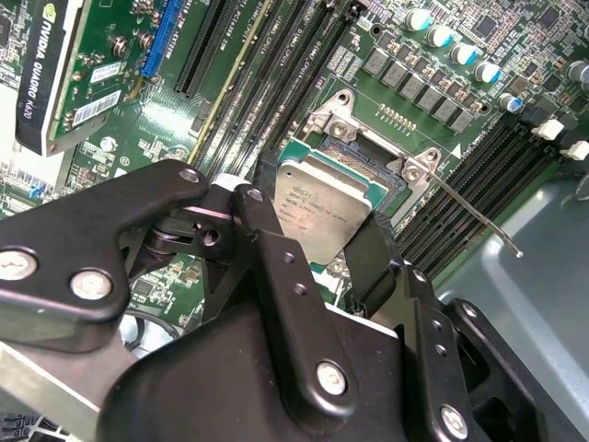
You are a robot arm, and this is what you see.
<question>Find the depth of the cpu near <322, 205>. I need it in meters. Roughly is fine.</question>
<answer>0.15 m.</answer>
<question>Quick one: depth of the spot at pixel <100, 201>, in meters? Roughly is fine.</question>
<answer>0.08 m.</answer>
<question>Which of the spot at pixel <455, 310> and the spot at pixel <235, 52> is at the greater distance from the camera?</question>
<answer>The spot at pixel <235, 52>.</answer>
<question>Along the viewing direction, how far away is the spot at pixel <313, 70>, in meters? Roughly is fine.</question>
<answer>0.17 m.</answer>
<question>What's the depth of the spot at pixel <390, 261> in this frame, in meters? Roughly is fine.</question>
<answer>0.13 m.</answer>
<question>Depth of the spot at pixel <329, 77> from the viewer, in meters? Roughly is fine.</question>
<answer>0.17 m.</answer>
<question>Give me the range from the camera to the spot at pixel <520, 202>. I need it in meters. Roughly is fine.</question>
<answer>0.20 m.</answer>
<question>Now find how far the cpu near <322, 205> is from the spot at pixel <313, 70>. I need it in meters. Roughly is fine.</question>
<answer>0.07 m.</answer>
